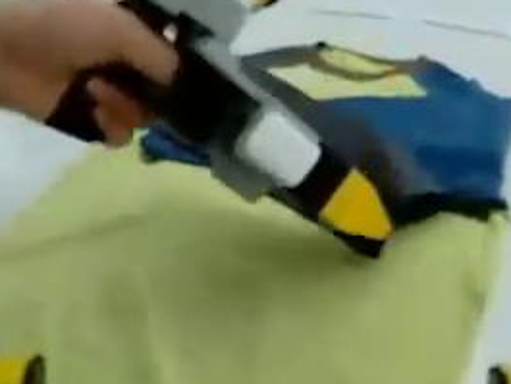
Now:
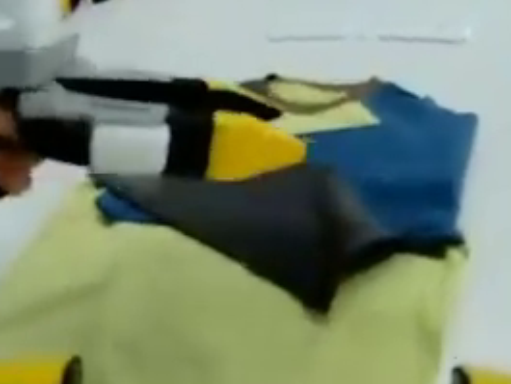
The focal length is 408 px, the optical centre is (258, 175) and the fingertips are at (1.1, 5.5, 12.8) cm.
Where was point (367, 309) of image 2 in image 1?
[413, 260]
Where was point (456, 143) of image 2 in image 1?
[500, 122]
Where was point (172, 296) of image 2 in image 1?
[213, 232]
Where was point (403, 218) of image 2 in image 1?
[451, 179]
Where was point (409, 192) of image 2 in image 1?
[456, 157]
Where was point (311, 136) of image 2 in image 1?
[360, 99]
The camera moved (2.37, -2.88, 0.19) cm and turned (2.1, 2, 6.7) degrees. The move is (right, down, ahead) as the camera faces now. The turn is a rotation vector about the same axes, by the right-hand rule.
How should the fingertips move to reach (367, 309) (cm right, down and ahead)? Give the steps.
Match in image 1: (413, 260)
Lens distortion: too large to triangulate
Depth: about 21.3 cm
Right of the camera: about 6.1 cm
Down from the camera: about 7.5 cm
From the fingertips = (right, down, depth) - fingertips = (6.1, 7.5, 21.3) - (1.1, 5.5, 12.8) = (5.0, 2.0, 8.5) cm
Between the fingers? no
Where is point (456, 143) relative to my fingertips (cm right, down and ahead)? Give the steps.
Match in image 1: (500, 122)
Lens distortion: too large to triangulate
Depth: about 28.6 cm
Right of the camera: about 15.2 cm
Down from the camera: about -2.4 cm
From the fingertips = (right, down, depth) - fingertips = (15.2, -2.4, 28.6) - (1.1, 5.5, 12.8) = (14.1, -7.9, 15.8) cm
Between the fingers? no
